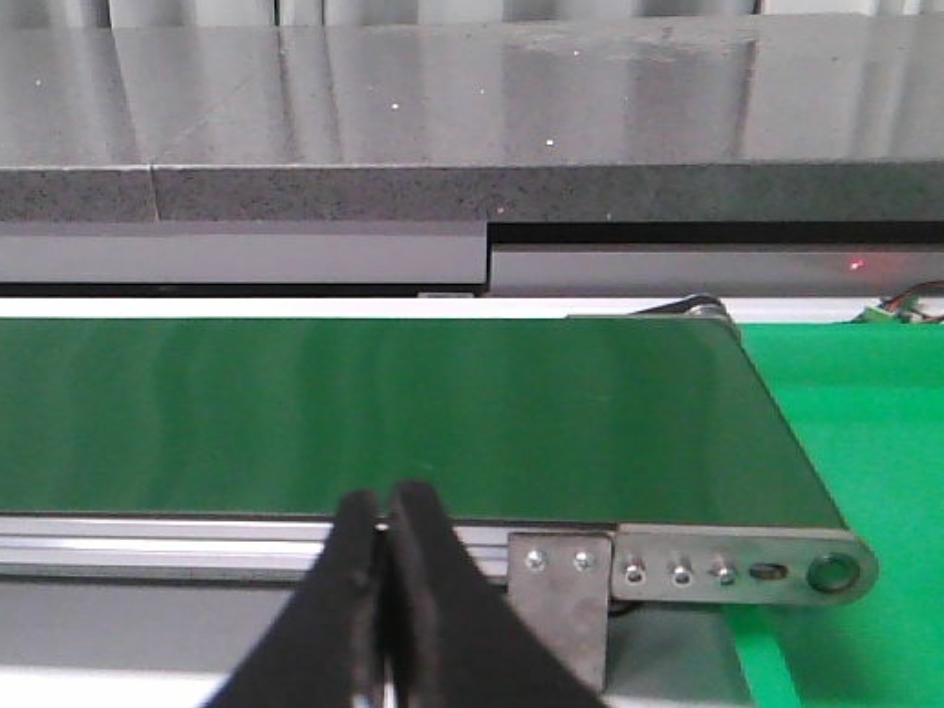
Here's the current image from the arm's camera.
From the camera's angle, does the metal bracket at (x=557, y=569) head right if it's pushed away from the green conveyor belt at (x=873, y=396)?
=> no
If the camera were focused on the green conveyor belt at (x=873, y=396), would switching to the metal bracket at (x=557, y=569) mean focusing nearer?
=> yes
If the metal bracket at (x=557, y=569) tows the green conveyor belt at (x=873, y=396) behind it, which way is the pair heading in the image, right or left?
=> left
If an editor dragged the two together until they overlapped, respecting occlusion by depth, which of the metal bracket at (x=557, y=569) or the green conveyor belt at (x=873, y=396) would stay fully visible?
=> the metal bracket
